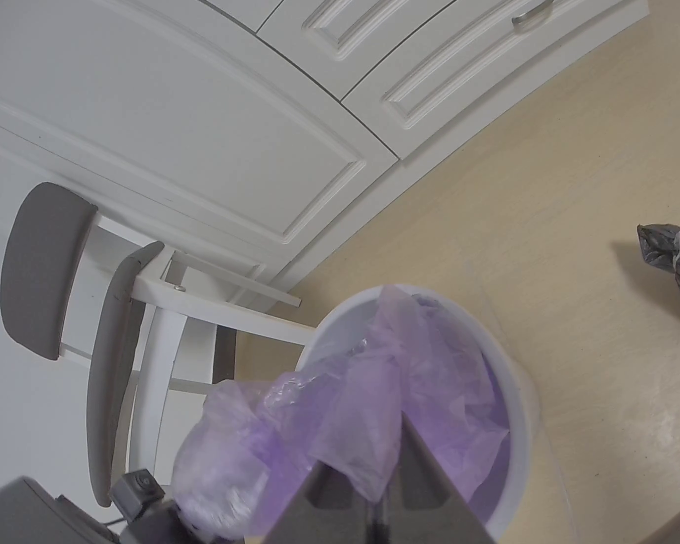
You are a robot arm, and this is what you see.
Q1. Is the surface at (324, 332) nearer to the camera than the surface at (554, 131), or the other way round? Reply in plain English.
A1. Comparing the surface at (554, 131) with the surface at (324, 332), the nearer to the camera is the surface at (324, 332).

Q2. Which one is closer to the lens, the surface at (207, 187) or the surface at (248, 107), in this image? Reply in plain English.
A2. Between the surface at (207, 187) and the surface at (248, 107), the one closer to the camera is the surface at (248, 107).

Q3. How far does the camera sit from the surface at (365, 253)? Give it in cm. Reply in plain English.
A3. The z-distance from the camera to the surface at (365, 253) is 62.5 centimeters.

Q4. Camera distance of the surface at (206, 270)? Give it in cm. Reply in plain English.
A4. In this image, the depth of the surface at (206, 270) is roughly 60.9 centimeters.

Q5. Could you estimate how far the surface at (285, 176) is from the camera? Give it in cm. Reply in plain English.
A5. The camera is separated from the surface at (285, 176) by 51.6 centimeters.

